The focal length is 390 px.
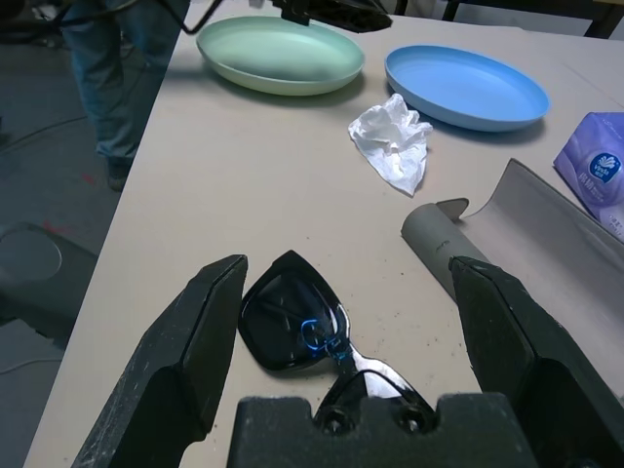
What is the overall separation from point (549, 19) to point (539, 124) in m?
1.445

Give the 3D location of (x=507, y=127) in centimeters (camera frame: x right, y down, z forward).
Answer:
(19.4, -10.4, 37.1)

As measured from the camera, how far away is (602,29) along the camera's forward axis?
118.0 cm

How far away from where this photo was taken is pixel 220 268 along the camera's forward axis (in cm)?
10.6

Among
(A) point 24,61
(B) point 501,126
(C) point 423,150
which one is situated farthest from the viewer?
(A) point 24,61

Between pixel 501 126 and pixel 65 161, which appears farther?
pixel 65 161

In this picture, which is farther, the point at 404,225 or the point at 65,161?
the point at 65,161

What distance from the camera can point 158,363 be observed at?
7.5 centimetres

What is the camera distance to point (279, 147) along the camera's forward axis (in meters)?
0.322

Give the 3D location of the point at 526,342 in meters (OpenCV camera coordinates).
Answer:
(0.046, 0.023, 0.080)

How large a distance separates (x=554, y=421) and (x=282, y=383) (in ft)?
0.435

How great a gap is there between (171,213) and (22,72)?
6.714 ft

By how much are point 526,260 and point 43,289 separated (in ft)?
1.322

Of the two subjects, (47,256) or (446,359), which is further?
(47,256)

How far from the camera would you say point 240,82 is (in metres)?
0.372

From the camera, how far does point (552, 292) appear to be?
0.248 meters

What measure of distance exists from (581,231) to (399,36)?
45.3 centimetres

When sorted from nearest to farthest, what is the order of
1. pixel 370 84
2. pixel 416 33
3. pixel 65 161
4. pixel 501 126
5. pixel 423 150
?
pixel 423 150 < pixel 501 126 < pixel 370 84 < pixel 416 33 < pixel 65 161

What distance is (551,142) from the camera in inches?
15.86

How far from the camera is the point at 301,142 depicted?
331 millimetres

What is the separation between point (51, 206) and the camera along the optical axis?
3.886 feet

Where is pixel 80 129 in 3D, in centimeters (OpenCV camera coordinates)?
(-89.1, -40.9, 148.0)

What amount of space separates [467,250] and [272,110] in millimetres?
223
